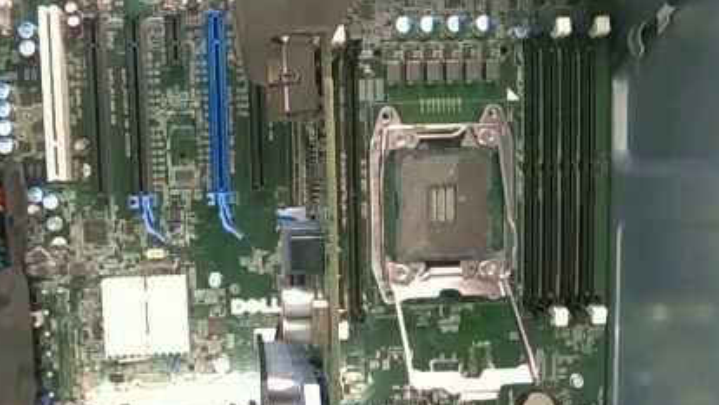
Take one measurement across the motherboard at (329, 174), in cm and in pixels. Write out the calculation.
Physical size ≈ 30.4 cm
Edges: (28, 189), (609, 162)
Apparent size = √((609 - 28)² + (189 - 162)²) = 582 px
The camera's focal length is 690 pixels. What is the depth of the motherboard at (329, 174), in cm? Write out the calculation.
Distance = focal length × physical size / apparent size = 690 × 30.4 / 582 = 36.0 cm
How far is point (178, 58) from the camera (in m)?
0.342
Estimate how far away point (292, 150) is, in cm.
35.5
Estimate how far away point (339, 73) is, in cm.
35.3
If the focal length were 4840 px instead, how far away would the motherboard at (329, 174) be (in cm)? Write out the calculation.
Distance = focal length × physical size / apparent size = 4840 × 30.4 / 582 = 252.8 cm
